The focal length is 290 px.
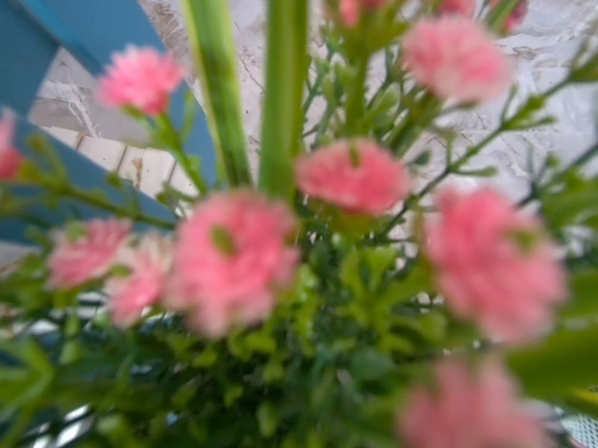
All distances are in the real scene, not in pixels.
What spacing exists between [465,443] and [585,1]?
0.316 meters

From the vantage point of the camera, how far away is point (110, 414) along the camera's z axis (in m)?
0.069

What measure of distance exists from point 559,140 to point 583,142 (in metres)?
0.016

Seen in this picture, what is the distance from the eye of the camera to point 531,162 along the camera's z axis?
180mm

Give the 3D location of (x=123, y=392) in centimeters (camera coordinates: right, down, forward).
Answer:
(-4.1, 3.6, 6.8)

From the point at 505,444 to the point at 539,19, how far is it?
28.5 centimetres

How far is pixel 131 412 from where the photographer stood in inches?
2.76

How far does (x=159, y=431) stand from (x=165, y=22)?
251 millimetres

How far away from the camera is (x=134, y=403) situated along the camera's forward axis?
0.069 metres

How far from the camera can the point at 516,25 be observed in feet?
0.669

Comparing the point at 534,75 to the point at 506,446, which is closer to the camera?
the point at 506,446

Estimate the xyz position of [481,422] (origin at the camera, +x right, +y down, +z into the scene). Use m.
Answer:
(0.020, 0.020, 0.031)

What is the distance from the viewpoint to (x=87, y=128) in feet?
0.662

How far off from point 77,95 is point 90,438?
0.724 ft

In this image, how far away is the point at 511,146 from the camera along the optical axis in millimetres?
185

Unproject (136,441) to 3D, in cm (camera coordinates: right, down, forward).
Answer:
(-3.6, 4.5, 6.6)

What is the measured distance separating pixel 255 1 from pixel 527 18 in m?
0.202

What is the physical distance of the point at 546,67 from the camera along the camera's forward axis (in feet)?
0.647

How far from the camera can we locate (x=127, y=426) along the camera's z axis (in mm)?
69
